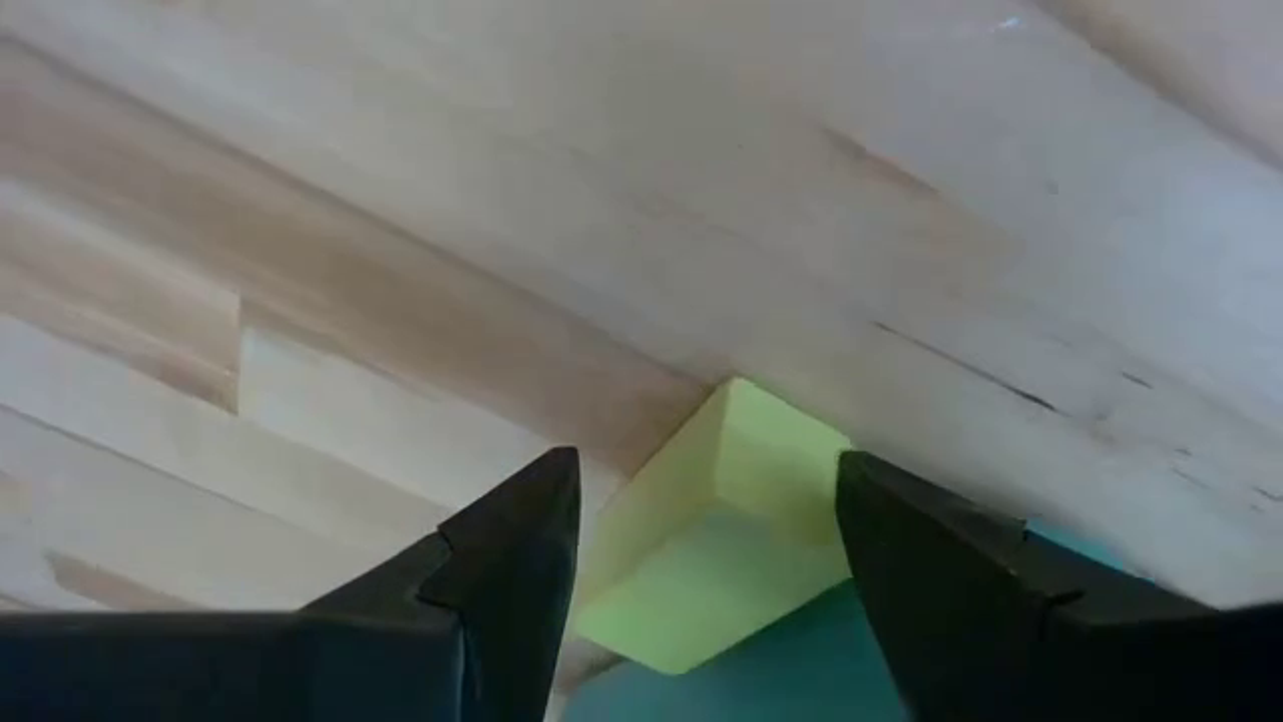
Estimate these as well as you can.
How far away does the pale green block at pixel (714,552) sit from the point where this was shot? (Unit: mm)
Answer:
From the viewpoint of this photo, the pale green block at pixel (714,552) is 112 mm away.
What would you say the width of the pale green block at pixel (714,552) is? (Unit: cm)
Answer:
The real-world width of the pale green block at pixel (714,552) is close to 3.9 cm.
